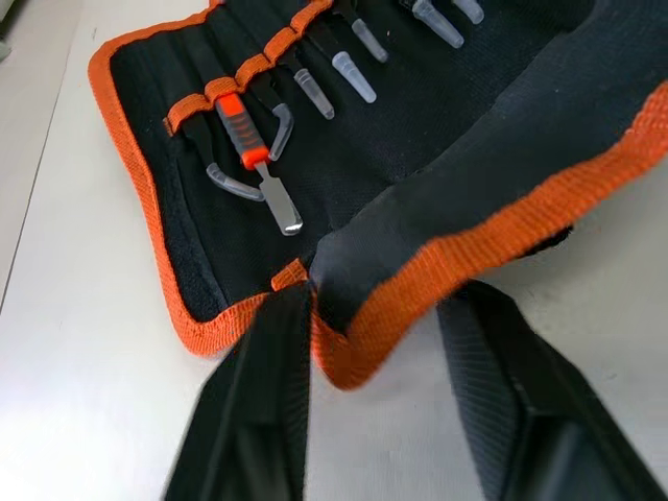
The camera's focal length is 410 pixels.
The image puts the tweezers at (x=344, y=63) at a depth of 15 cm.
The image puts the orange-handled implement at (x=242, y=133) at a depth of 15 cm.
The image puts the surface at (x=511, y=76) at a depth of 12 cm.
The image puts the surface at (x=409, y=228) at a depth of 8 cm.
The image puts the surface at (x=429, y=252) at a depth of 8 cm.
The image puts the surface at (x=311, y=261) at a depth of 12 cm.
